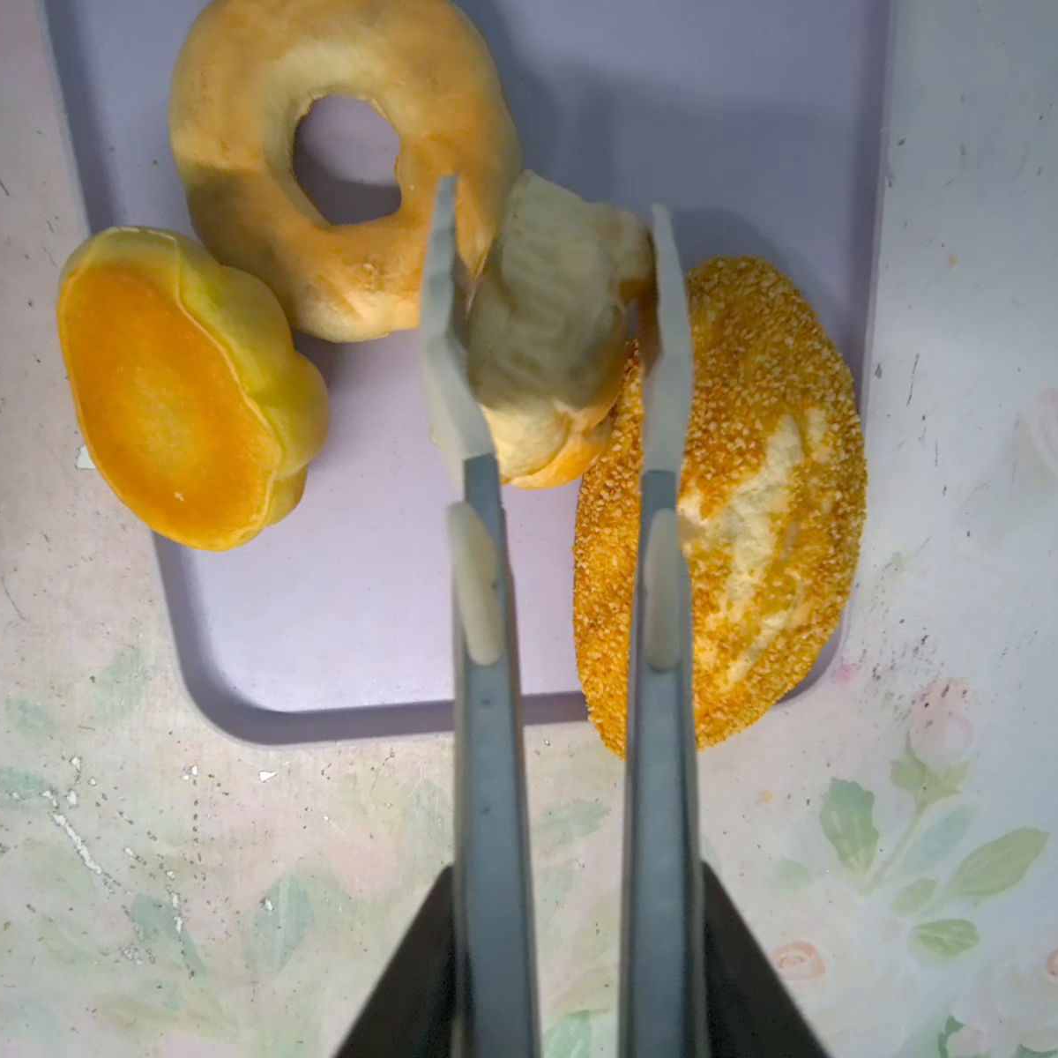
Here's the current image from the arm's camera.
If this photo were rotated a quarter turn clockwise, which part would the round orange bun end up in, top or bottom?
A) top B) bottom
A)
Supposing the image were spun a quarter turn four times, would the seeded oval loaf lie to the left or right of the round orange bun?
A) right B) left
A)
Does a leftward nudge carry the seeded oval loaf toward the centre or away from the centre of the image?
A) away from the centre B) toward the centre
B)
